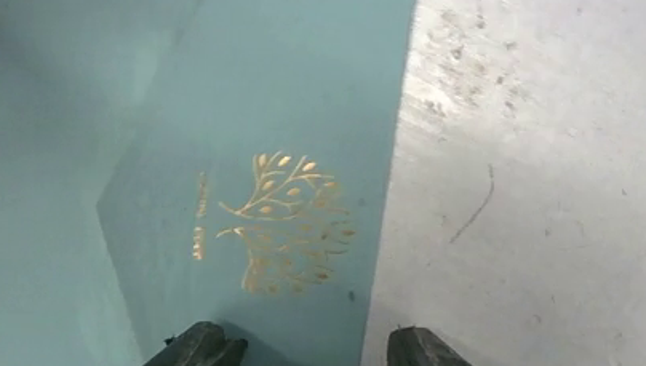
From where this photo was taken, how far away is point (x=58, y=51)? Measure in cm. Answer: The picture puts point (x=58, y=51) at a depth of 15.8 centimetres.
Work out how far point (x=574, y=125) is from the camera's viewpoint. Measure in cm. Answer: Point (x=574, y=125) sits 14.6 centimetres from the camera.
Checking: how far is point (x=50, y=264) from my camera right now? Measure in cm. Answer: As far as I can tell, point (x=50, y=264) is 15.7 centimetres from the camera.
Estimate the camera's range to point (x=566, y=226). Measure in cm. Answer: The scene depth at point (x=566, y=226) is 14.6 centimetres.
the depth at point (x=514, y=56)? Measure in cm. Answer: Point (x=514, y=56) lies at roughly 14.8 centimetres from the camera.
Point (x=554, y=262) — depth? Measure in cm. Answer: From the lens, point (x=554, y=262) is about 14.6 centimetres away.
Does point (x=247, y=299) lie beyond 28 centimetres of the camera? (Y/N) Answer: N
What is the direct line distance between point (x=50, y=264) and point (x=554, y=262)? Measure in cm. Answer: The straight-line distance between point (x=50, y=264) and point (x=554, y=262) is 11.2 centimetres.
